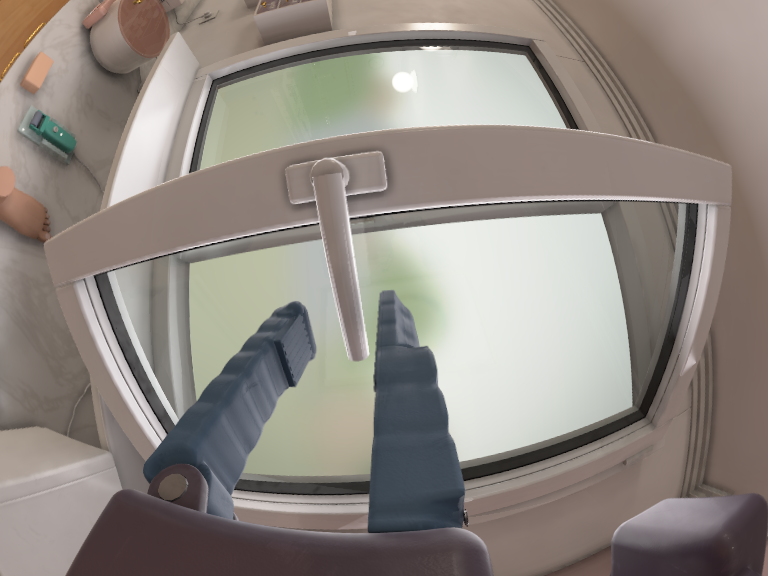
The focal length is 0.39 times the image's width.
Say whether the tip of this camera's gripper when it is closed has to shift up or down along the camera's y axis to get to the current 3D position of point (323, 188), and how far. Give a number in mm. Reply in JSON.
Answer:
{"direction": "up", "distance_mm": 73}

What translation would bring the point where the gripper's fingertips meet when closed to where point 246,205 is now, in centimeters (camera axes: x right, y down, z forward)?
(-10.3, -8.1, 1.2)

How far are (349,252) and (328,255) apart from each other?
12 millimetres

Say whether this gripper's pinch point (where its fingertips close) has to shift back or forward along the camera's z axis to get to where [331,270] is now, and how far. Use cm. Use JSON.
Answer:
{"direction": "back", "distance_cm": 1.9}

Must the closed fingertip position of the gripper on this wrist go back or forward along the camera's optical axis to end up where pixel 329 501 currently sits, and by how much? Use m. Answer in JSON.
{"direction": "forward", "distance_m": 0.176}

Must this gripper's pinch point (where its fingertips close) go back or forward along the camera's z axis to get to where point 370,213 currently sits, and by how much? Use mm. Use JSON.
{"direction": "forward", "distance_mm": 20}

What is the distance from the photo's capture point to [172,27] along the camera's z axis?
71.2 cm

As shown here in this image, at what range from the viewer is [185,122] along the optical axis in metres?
0.55

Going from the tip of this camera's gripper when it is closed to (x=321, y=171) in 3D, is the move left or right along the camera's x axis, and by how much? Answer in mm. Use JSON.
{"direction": "left", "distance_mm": 34}

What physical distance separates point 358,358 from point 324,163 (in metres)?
0.12

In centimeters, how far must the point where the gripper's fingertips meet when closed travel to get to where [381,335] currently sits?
6.1

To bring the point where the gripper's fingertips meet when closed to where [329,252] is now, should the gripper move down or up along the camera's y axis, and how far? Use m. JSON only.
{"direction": "up", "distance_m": 0.039}

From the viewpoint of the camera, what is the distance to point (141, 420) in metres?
0.29

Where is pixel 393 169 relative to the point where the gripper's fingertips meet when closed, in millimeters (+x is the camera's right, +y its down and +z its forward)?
(8, -103, 8)

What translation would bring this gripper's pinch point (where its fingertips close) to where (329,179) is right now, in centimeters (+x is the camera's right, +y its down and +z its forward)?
(-2.9, -7.8, -3.8)

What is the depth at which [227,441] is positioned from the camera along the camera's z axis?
0.09m

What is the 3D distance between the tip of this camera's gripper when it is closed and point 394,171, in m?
0.10

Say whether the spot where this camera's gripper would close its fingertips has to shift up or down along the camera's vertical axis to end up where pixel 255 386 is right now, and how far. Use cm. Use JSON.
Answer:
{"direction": "down", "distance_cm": 2.6}

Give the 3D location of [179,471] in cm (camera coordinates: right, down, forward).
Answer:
(-6.4, 5.8, 6.6)
